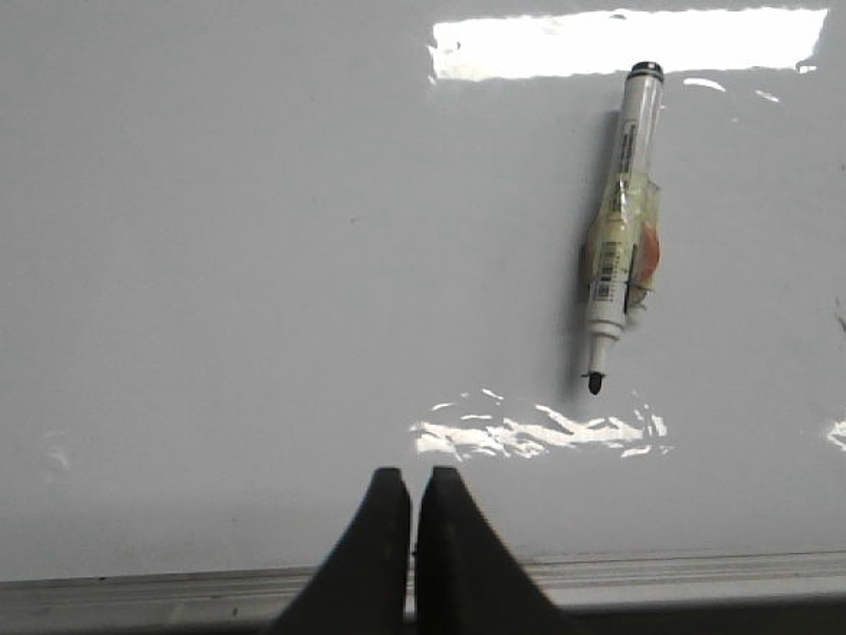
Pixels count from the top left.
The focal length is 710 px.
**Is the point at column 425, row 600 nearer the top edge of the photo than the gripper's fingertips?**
no

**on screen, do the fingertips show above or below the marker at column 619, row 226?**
below

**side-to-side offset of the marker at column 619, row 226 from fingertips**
8.1 cm right

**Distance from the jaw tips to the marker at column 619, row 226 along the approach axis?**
16.8 cm

